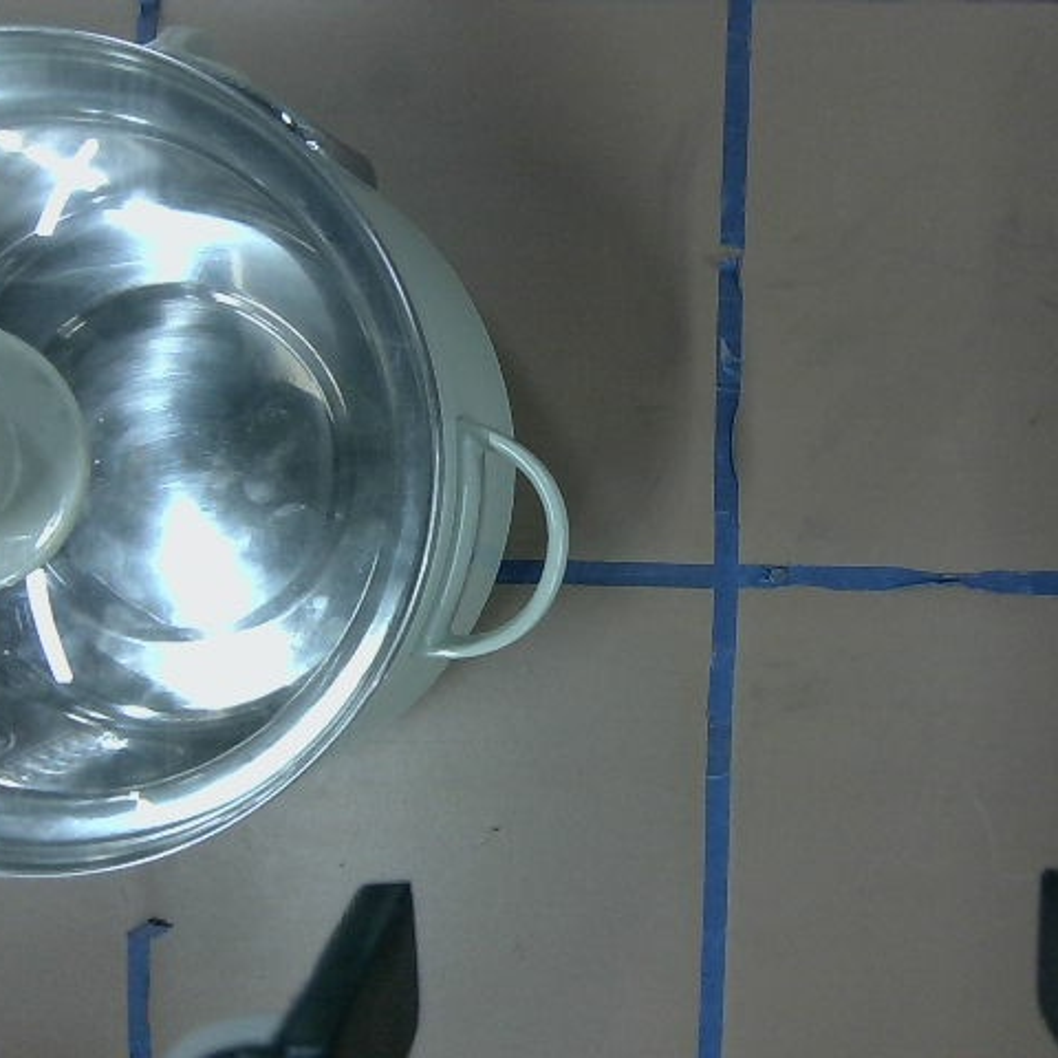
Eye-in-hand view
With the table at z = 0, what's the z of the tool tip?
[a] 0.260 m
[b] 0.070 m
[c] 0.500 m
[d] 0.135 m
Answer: a
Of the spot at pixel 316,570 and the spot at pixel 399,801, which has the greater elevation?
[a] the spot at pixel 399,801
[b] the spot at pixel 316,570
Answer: b
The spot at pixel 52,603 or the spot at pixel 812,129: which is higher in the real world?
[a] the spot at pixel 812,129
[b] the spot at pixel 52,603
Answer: b
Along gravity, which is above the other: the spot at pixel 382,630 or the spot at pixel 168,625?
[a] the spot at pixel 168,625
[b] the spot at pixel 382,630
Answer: b
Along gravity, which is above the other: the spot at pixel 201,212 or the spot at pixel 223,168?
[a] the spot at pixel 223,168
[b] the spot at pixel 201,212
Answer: a
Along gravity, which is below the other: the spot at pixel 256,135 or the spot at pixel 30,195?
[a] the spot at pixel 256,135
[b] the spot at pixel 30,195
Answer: b
